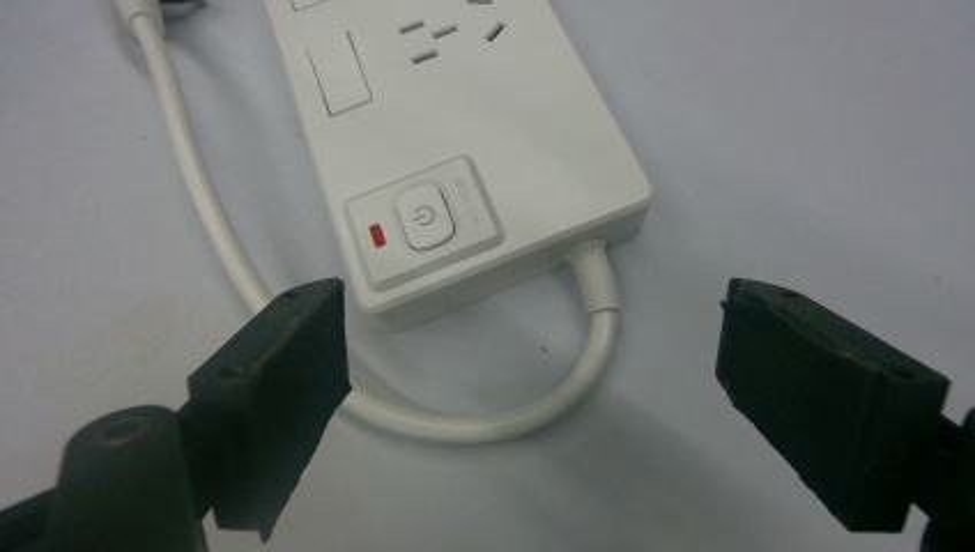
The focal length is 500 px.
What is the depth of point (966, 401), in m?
0.133
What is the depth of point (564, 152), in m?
0.138
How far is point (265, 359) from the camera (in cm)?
6.8
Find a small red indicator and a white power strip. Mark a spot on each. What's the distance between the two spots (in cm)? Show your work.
Small red indicator: at (373, 228), depth ≈ 13.4 cm
White power strip: at (481, 175), depth ≈ 13.8 cm
Offset in the image plane ≈ 3.2 cm
Depth offset = 13.8 - 13.4 = 0.4 cm
Distance = sqrt(offset in the image plane^2 + depth offset^2) = sqrt(3.2^2 + 0.4^2) = 3.2 cm
